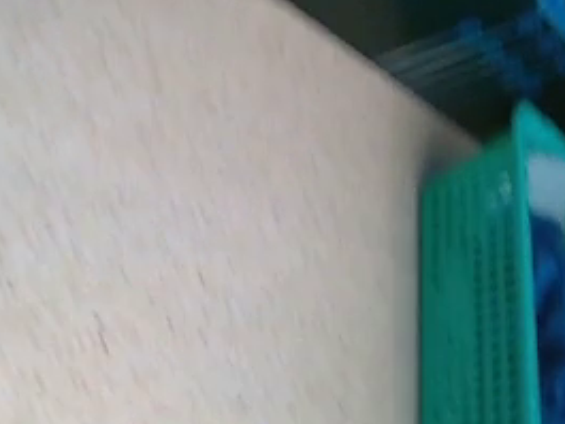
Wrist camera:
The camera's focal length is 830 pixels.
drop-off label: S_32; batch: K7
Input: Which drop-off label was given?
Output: S_32
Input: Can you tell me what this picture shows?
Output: It is a blurry view of a pale speckled surface, with part of a plastic container with slotted sides along the right and a dark area with some blue in the upper right.
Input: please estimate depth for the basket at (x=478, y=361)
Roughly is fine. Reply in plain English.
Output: It's about 58 cm away.
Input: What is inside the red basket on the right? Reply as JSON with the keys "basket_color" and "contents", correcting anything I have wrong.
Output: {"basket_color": "green, not red", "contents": "something dark blue and something whitish, too blurry to identify"}
